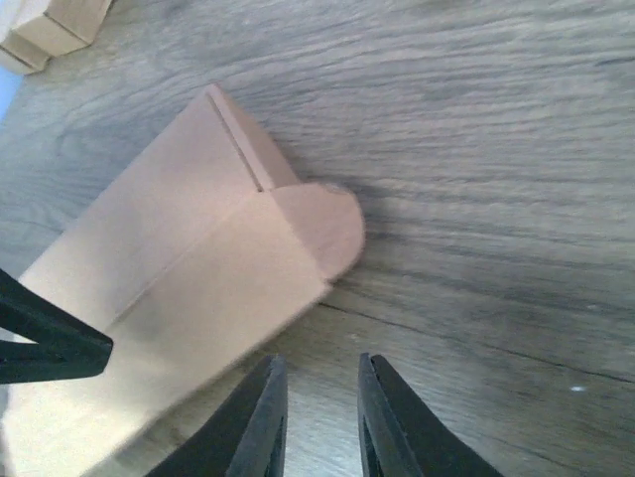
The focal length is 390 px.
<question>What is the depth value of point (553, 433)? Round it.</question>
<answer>Its depth is about 13 centimeters.</answer>
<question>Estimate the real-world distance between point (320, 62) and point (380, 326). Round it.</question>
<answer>Roughly 17 centimeters in a straight line.</answer>
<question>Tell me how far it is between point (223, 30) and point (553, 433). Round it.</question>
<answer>Around 34 centimeters, point to point.</answer>
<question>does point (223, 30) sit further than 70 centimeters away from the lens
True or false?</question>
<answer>false</answer>
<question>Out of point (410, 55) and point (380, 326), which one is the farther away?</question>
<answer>Point (410, 55), by depth.</answer>
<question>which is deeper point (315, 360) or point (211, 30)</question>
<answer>The more distant is point (211, 30).</answer>
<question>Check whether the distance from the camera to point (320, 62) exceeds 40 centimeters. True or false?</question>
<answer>false</answer>
